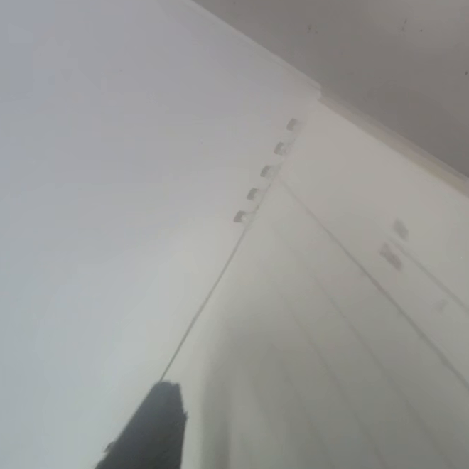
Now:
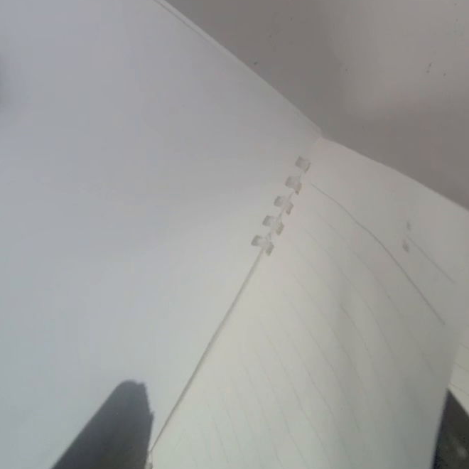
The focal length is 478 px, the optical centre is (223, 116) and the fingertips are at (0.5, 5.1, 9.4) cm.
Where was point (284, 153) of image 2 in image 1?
[265, 118]
